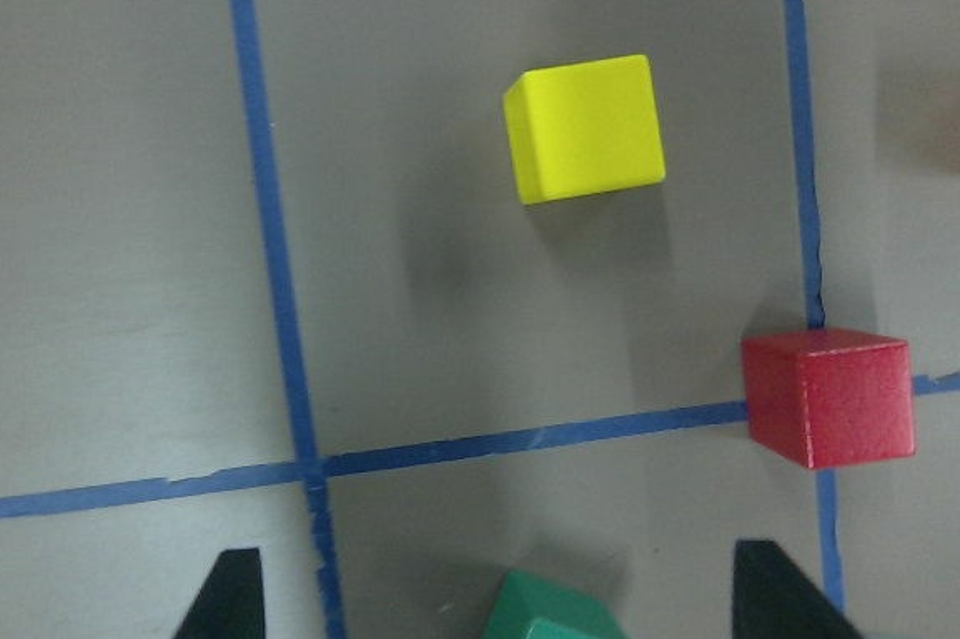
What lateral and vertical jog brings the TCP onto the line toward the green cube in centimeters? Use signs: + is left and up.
[-3.4, -9.7]
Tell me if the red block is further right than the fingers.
Yes.
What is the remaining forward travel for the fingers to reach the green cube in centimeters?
13.8
